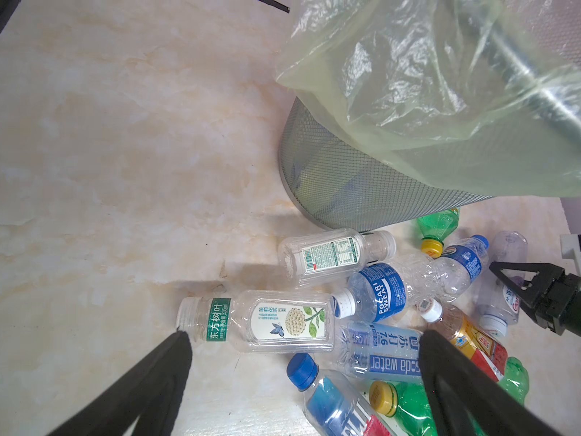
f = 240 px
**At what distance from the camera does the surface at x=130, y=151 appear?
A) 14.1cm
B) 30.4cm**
B

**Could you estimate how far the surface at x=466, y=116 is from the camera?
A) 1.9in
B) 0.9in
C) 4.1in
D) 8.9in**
C

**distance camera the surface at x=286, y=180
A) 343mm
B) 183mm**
A

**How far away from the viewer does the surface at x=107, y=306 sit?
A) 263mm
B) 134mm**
A

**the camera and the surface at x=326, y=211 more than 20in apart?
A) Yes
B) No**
B

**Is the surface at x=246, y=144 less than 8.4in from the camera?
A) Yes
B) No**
B

